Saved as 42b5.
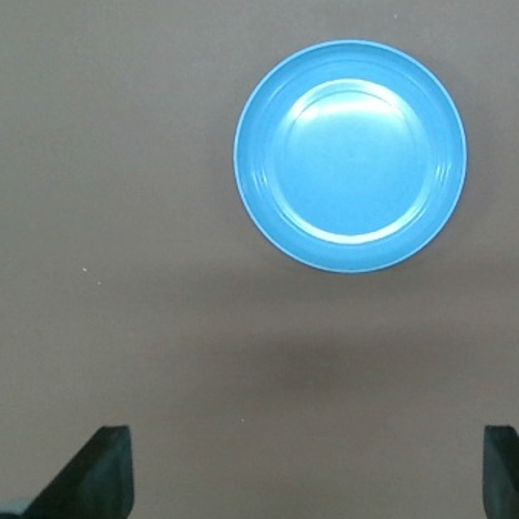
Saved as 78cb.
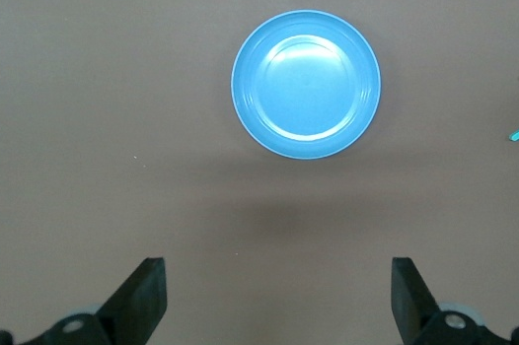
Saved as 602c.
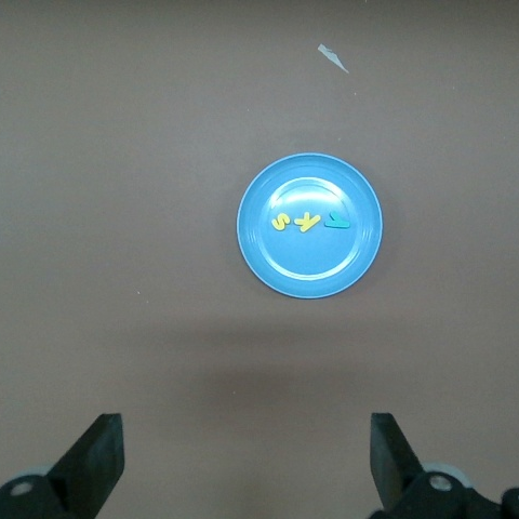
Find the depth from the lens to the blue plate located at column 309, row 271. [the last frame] About 59.2 cm.
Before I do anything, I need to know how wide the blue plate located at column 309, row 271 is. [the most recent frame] About 19.7 cm.
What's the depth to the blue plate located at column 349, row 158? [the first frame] About 52.2 cm.
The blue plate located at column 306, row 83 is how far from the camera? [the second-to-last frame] About 52.2 cm.
